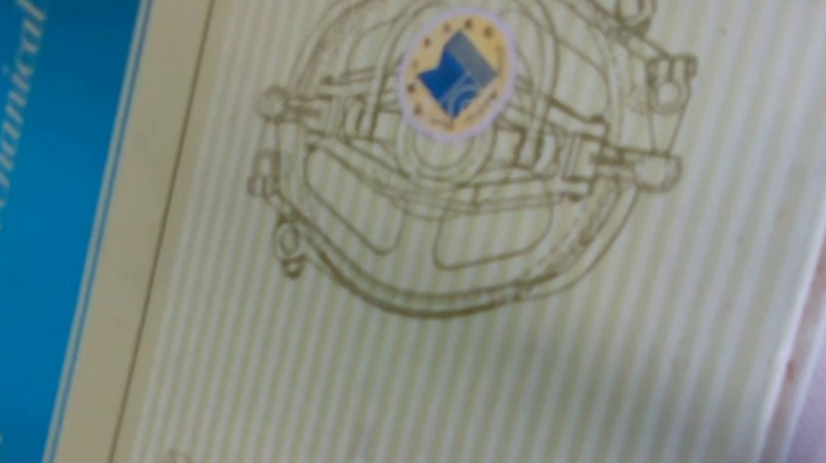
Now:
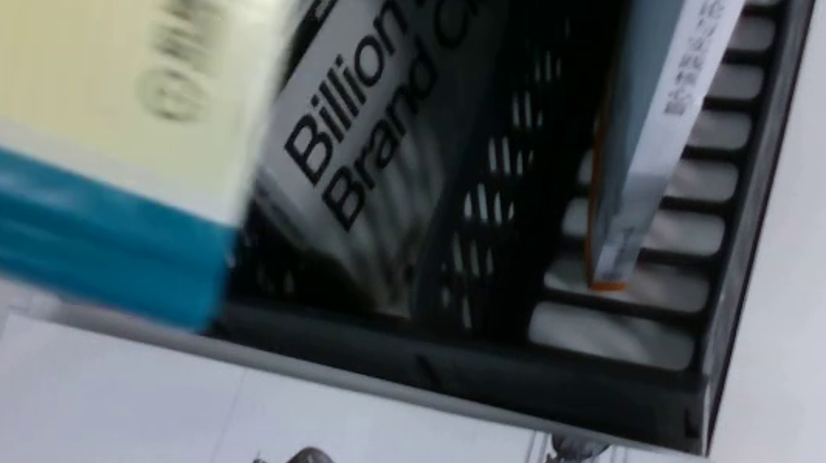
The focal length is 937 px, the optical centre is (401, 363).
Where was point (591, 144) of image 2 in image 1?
out of view
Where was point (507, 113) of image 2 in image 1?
out of view
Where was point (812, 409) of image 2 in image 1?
out of view
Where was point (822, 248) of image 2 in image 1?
out of view
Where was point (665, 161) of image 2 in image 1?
out of view
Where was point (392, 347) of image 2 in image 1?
out of view
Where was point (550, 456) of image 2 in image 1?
out of view
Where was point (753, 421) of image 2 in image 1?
out of view
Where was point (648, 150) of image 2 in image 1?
out of view
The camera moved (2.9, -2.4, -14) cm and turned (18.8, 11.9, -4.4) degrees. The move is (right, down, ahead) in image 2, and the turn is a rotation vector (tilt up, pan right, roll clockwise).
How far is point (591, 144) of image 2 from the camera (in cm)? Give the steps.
Match in image 1: out of view, so can't triangulate
Depth ≈ 38.7 cm
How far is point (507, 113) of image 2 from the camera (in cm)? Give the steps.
Match in image 1: out of view, so can't triangulate
Depth ≈ 30.9 cm
